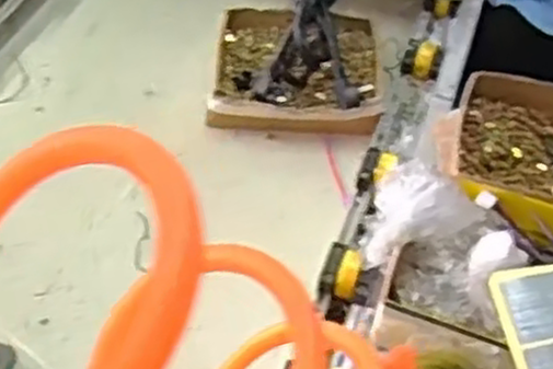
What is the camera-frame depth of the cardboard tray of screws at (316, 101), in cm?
104.5
